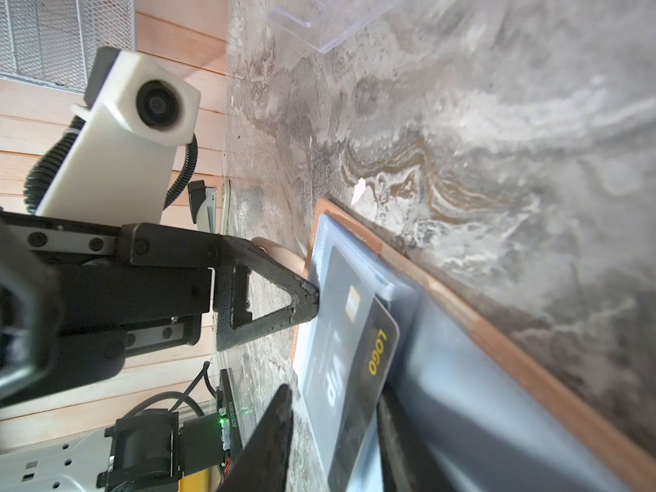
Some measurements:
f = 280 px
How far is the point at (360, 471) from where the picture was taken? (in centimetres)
10.0 centimetres
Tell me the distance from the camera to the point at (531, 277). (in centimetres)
6.1 centimetres
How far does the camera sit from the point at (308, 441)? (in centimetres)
17.1 centimetres
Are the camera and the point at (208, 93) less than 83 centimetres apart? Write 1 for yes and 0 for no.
1
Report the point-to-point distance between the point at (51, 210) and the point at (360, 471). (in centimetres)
16.7 centimetres
